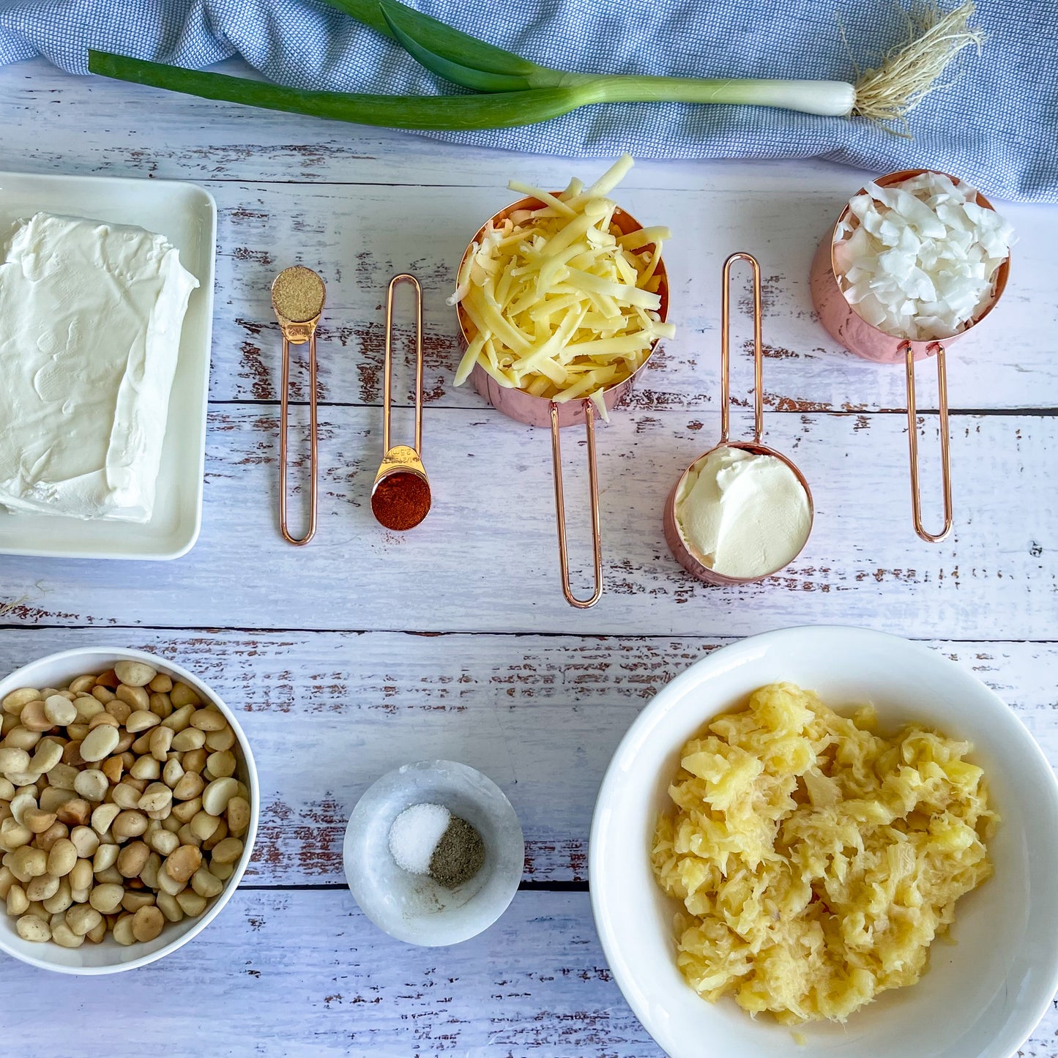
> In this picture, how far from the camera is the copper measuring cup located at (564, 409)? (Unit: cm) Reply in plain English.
Measured from the camera, the copper measuring cup located at (564, 409) is 60.5 centimetres away.
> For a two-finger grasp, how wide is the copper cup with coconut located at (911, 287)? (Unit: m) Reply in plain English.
The span of the copper cup with coconut located at (911, 287) from edge to edge is 0.082 metres.
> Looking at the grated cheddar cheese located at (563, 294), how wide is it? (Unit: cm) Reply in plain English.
The grated cheddar cheese located at (563, 294) is roughly 8.3 centimetres across.
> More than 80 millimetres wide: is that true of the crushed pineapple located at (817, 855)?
yes
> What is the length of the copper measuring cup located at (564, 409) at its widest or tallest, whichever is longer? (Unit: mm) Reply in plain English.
The object referred to as the copper measuring cup located at (564, 409) is roughly 173 millimetres long.
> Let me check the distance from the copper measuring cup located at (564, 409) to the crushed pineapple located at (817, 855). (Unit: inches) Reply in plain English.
The direct distance between the copper measuring cup located at (564, 409) and the crushed pineapple located at (817, 855) works out to 8.2 inches.
